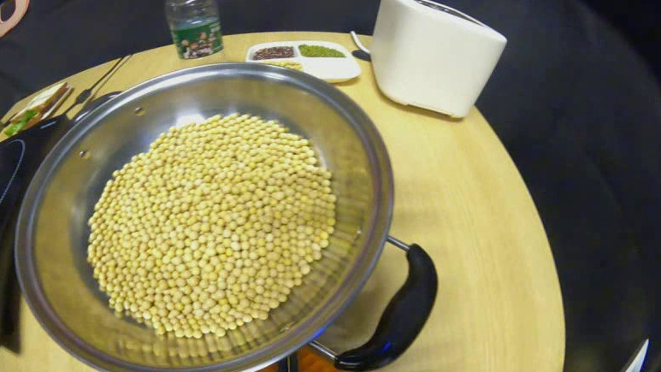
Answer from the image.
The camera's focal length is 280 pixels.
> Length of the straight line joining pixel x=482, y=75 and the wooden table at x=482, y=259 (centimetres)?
22.8
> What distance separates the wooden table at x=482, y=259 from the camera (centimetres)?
22.0
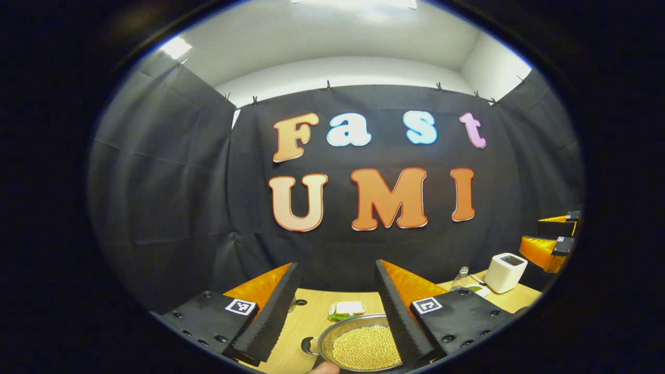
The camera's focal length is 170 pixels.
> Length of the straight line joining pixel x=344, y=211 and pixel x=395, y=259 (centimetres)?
34.5
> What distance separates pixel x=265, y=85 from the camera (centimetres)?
128.8
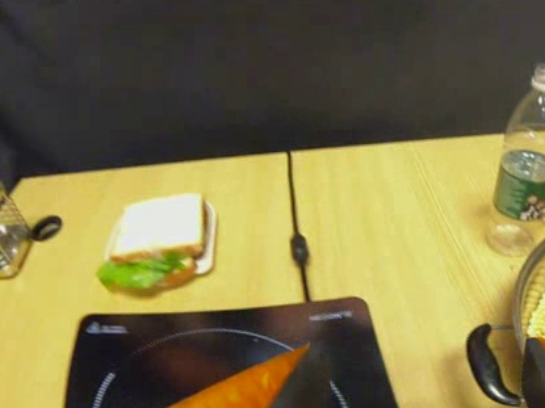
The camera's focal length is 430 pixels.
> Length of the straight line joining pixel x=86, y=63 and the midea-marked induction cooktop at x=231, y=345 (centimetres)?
45.6
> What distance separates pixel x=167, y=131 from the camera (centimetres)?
60.2
